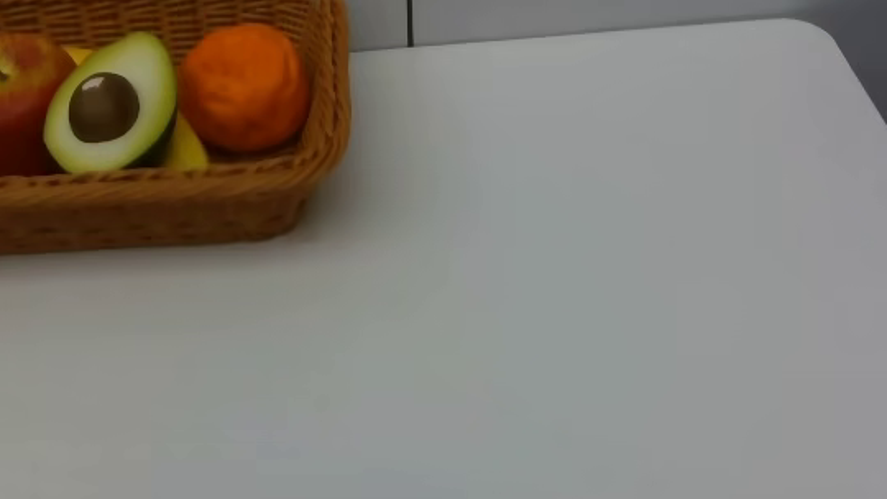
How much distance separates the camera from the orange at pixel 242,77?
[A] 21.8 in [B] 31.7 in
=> [A]
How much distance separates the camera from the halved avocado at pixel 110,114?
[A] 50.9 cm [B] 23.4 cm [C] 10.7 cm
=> [A]
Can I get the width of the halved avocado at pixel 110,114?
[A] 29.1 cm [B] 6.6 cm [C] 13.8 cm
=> [B]
